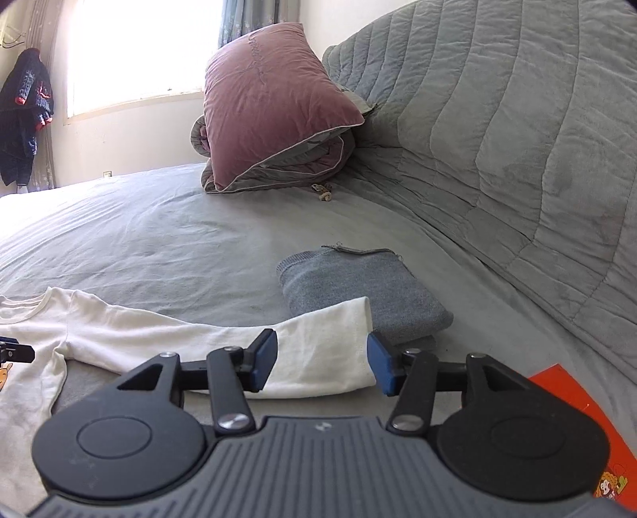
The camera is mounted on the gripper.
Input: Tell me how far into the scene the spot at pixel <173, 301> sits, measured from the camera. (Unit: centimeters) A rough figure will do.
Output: Roughly 37 cm from the viewpoint.
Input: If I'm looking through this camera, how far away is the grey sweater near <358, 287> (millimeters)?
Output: Around 330 mm.
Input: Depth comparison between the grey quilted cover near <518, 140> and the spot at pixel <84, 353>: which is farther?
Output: the grey quilted cover near <518, 140>
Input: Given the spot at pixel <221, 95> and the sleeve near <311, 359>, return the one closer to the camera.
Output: The sleeve near <311, 359> sits closer.
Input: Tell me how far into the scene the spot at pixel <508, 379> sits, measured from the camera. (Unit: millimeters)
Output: Its depth is about 69 mm.
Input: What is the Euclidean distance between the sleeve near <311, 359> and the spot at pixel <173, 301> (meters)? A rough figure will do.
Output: Approximately 0.23 m.
